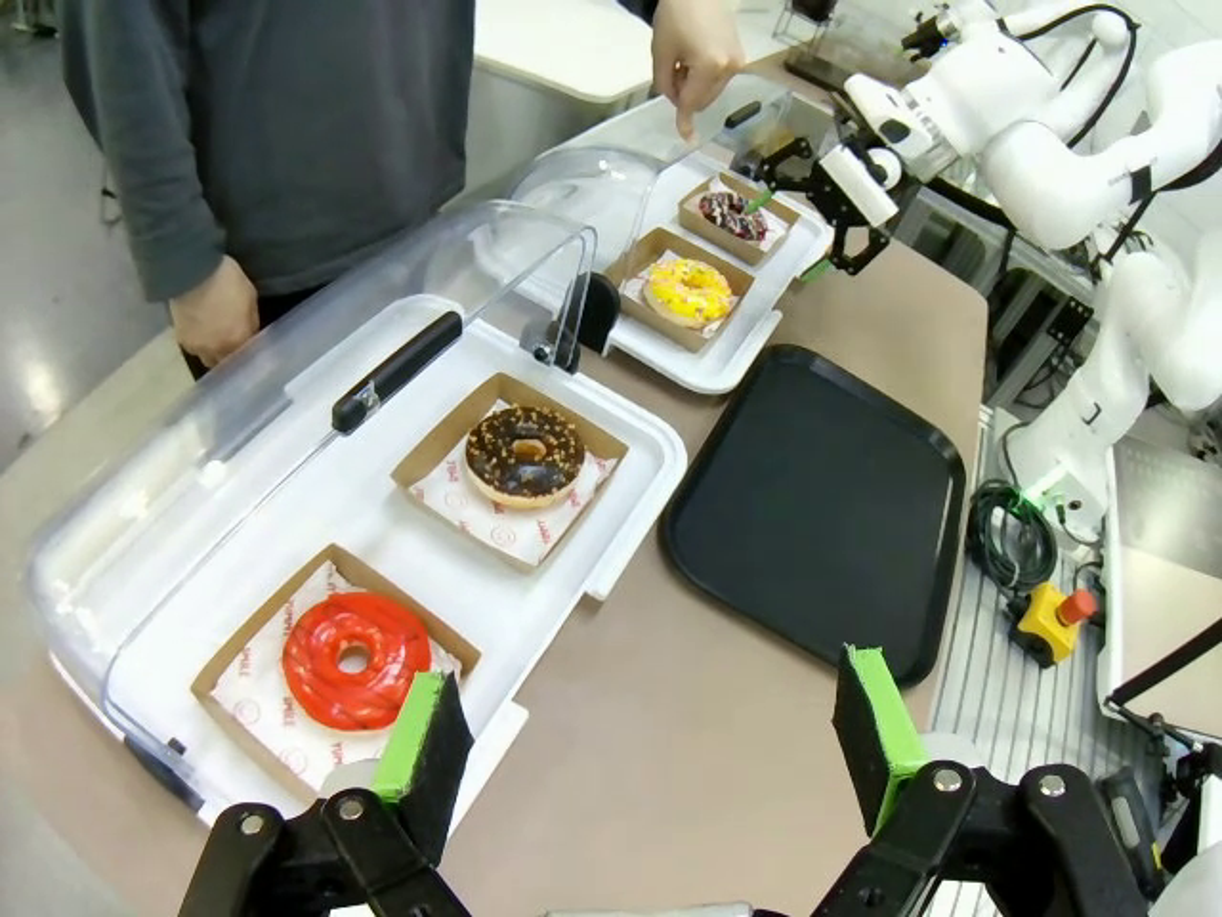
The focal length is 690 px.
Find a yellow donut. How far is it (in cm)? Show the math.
Pixel: (690, 295)
Edge pixels: (645, 288), (730, 298)
Apparent size = sqrt((730 - 645)^2 + (298 - 288)^2) = 86 px
True size: about 9.2 cm
Depth = focal length * true size / apparent size = 690 * 9.2 / 86 = 73.8 cm
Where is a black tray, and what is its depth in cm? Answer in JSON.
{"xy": [812, 516], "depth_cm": 60.7}
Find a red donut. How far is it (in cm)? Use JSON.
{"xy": [350, 702], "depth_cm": 37.9}
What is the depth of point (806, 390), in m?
0.710
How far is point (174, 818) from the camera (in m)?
0.329
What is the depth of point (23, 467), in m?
1.216
